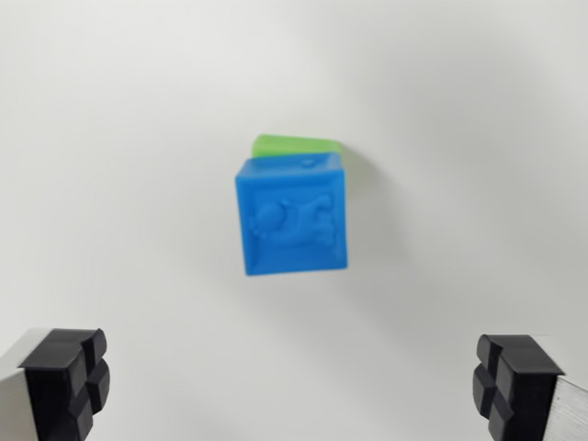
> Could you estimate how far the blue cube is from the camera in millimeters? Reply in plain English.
From the lens, the blue cube is about 231 mm away.
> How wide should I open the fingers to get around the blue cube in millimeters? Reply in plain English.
For the blue cube, the width is 52 mm.
